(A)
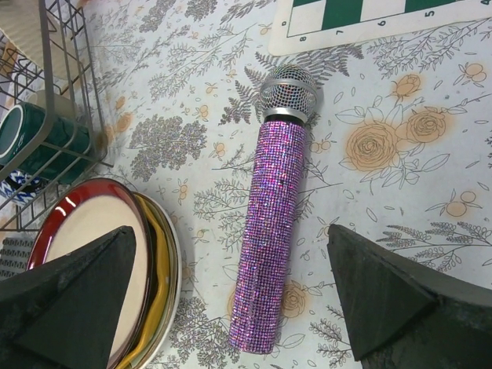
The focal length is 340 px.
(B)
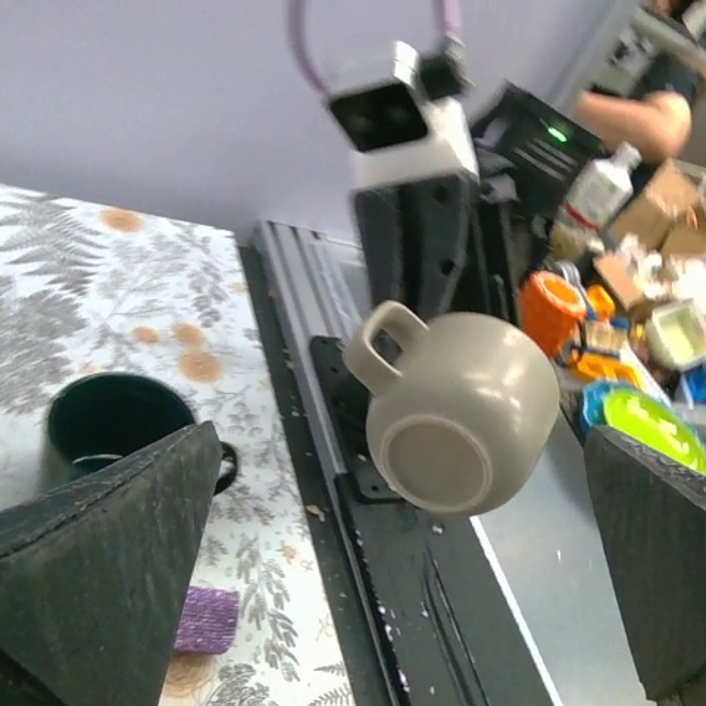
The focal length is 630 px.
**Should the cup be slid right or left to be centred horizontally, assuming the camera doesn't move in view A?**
right

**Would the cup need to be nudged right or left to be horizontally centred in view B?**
left

